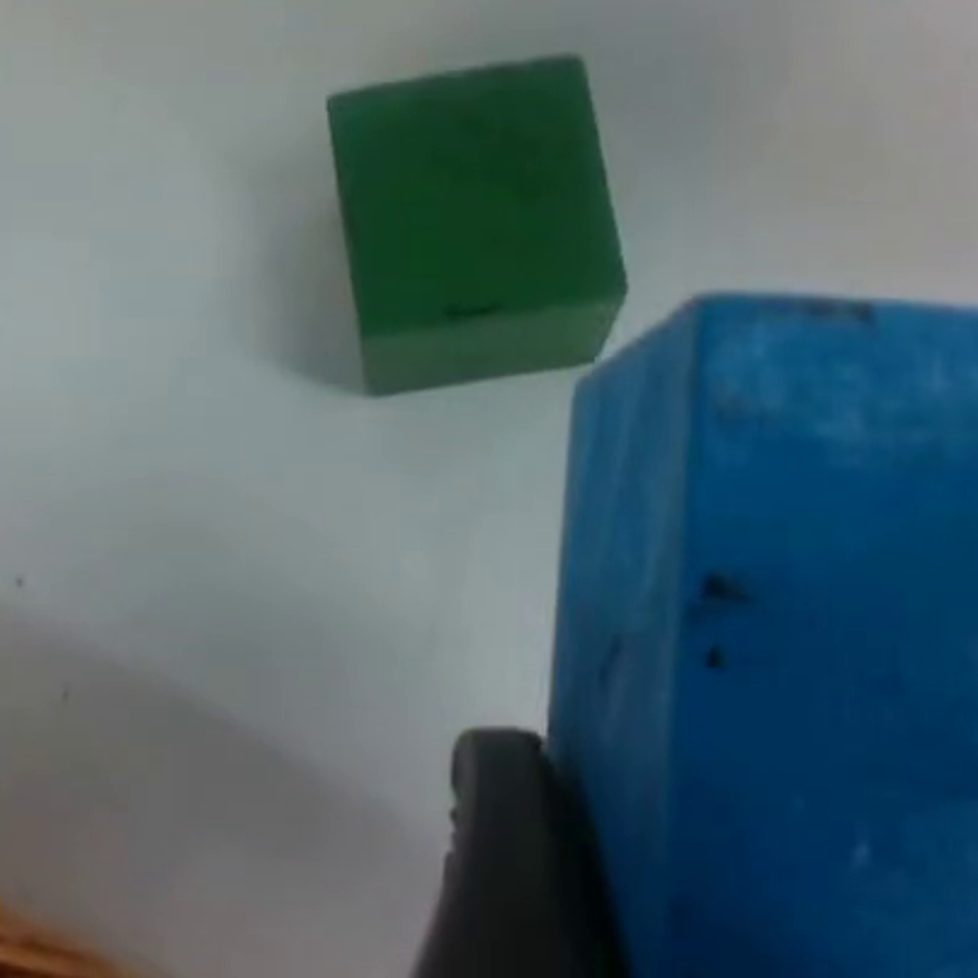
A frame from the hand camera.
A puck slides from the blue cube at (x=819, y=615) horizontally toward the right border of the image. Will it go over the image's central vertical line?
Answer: no
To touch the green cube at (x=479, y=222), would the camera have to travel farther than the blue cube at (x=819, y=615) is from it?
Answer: yes
